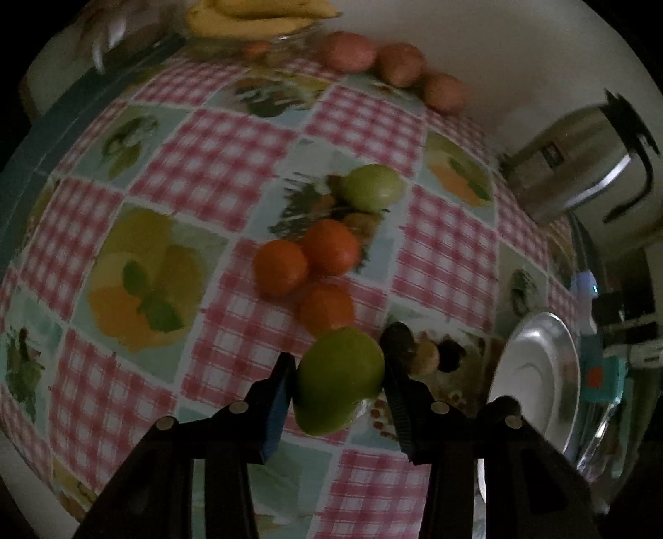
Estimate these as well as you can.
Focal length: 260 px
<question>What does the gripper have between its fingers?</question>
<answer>A round green fruit</answer>
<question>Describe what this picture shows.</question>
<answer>A dimly lit table with a patchwork-style fruit and checked tablecloth holds several pieces of fruit, a metal jug and a shiny metal plate, with a dark two-fingered gripper reaching in from the bottom.</answer>
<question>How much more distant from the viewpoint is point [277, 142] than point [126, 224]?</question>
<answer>5.2 centimetres</answer>
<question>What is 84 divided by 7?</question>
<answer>84 divided by 7 is 12.</answer>
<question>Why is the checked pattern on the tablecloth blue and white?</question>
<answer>The checks on the tablecloth are actually red and white, not blue and white.</answer>
